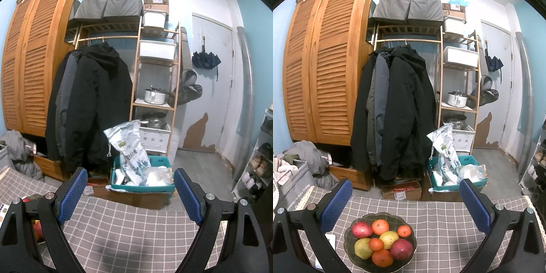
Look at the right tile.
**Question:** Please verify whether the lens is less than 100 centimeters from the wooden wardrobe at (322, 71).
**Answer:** Yes.

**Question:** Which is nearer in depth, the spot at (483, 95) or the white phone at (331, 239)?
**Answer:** white phone at (331, 239)

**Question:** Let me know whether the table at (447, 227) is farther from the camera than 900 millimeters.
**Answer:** No.

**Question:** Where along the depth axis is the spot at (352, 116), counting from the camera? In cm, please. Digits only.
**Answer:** 71.7

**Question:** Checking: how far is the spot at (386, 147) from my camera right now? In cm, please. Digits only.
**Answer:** 64.6

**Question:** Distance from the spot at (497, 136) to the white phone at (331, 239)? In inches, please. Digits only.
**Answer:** 89.2

